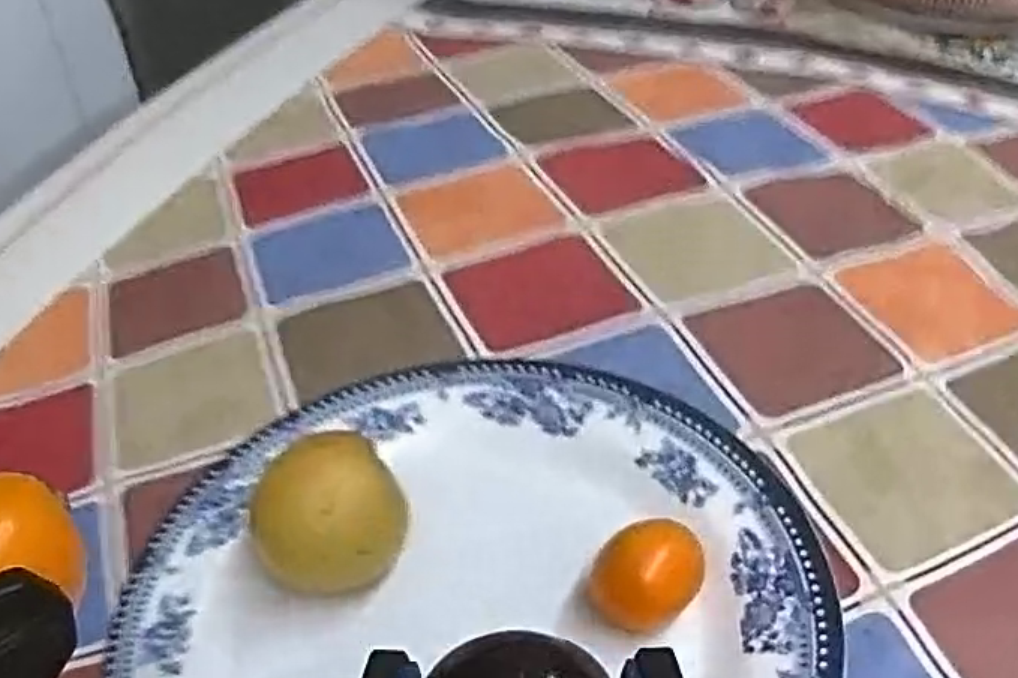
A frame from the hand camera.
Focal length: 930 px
Question: Of the yellow-green fruit near (326, 516) and the blue-and-white plate near (517, 468), which sits deeper in the scene?
Answer: the blue-and-white plate

Question: For the yellow-green fruit near (326, 516), is its width over 82 millimetres? Write 1 for yes and 0 for no.
Answer: 0

